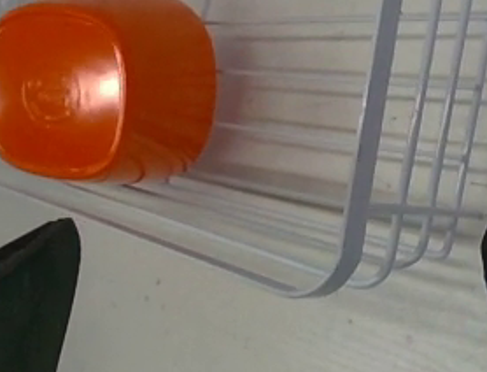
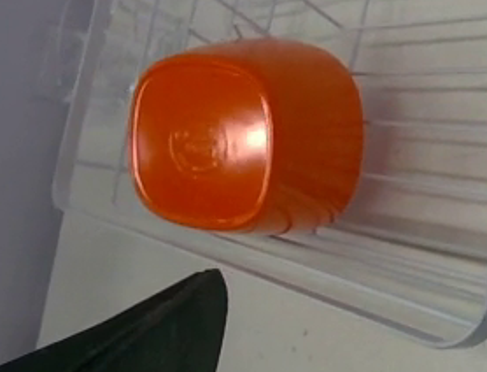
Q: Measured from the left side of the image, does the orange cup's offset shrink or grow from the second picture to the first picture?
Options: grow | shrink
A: shrink
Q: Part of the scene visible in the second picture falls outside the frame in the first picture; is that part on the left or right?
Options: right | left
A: left
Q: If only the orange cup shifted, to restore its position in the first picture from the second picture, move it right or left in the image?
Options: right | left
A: left
